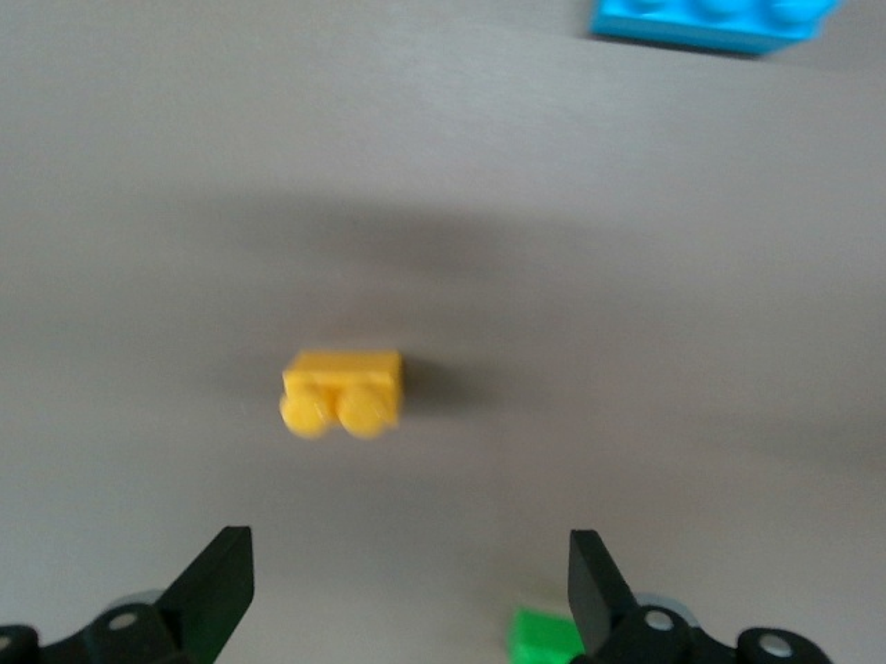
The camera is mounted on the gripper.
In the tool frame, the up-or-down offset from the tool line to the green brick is 17.4 centimeters down.
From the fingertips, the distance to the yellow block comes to 14.1 centimeters.
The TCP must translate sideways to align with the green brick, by 8.0 centimeters to the right.
